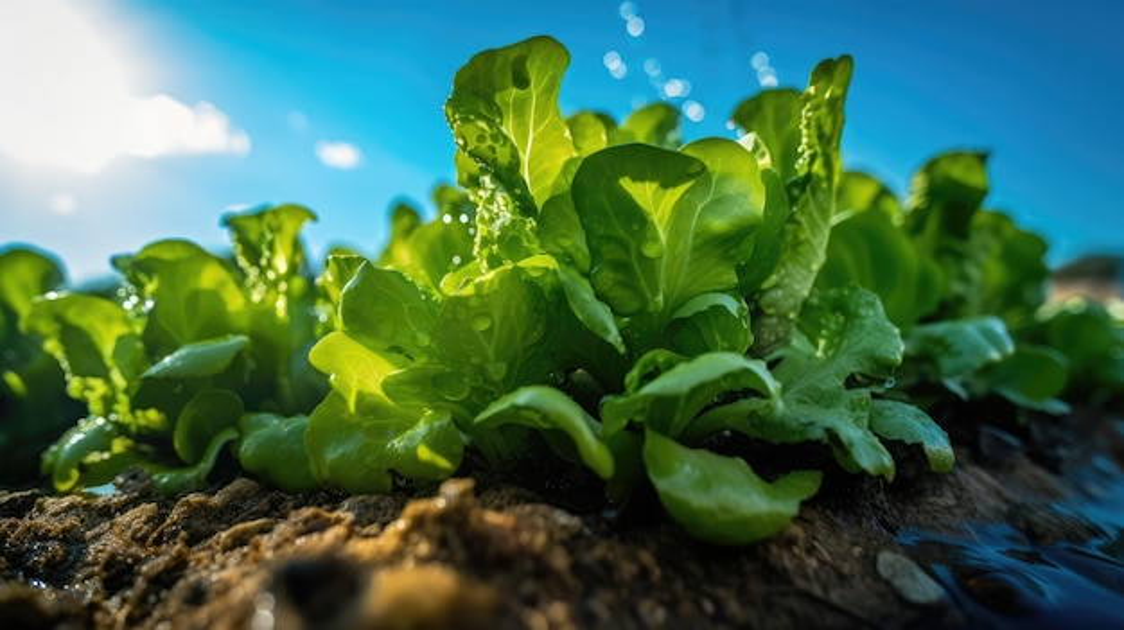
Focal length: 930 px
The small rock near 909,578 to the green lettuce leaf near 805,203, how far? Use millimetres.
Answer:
133 mm
